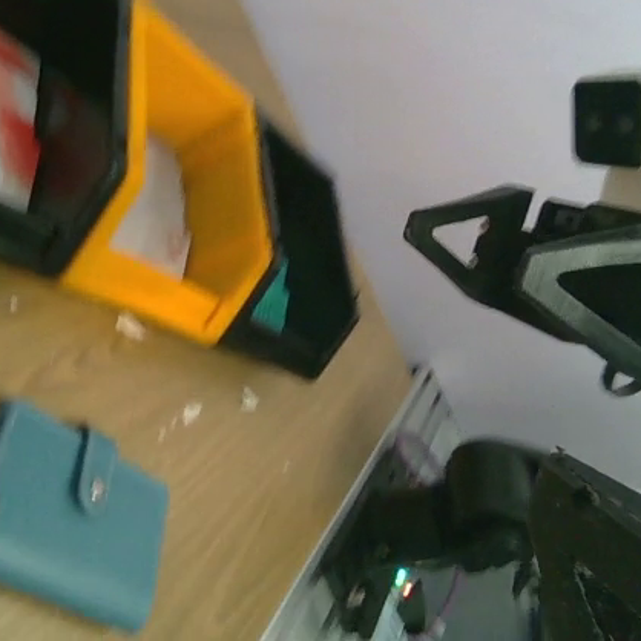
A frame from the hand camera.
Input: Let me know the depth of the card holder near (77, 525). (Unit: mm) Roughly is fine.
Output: 273
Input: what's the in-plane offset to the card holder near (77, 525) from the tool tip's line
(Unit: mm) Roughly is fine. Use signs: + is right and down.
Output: -81, 147
